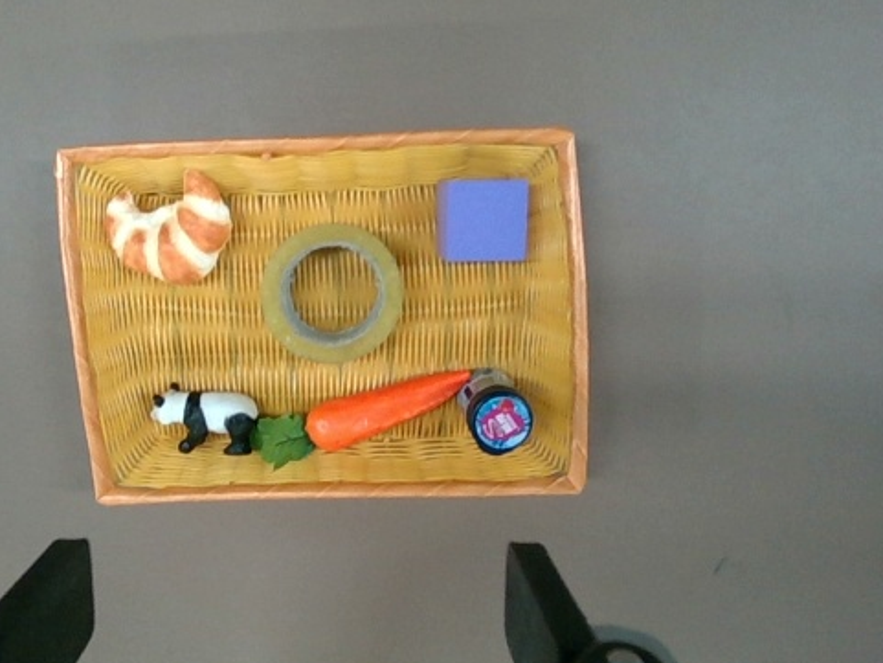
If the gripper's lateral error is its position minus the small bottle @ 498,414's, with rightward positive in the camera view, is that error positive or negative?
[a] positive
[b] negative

[b]

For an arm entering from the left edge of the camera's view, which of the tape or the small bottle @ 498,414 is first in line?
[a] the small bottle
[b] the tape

[b]

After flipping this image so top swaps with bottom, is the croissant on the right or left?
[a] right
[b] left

[b]

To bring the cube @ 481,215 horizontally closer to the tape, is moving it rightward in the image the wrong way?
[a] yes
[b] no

[a]

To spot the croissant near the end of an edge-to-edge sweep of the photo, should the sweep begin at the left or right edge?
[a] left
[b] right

[b]

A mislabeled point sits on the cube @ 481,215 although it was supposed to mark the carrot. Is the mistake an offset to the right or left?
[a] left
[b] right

[b]

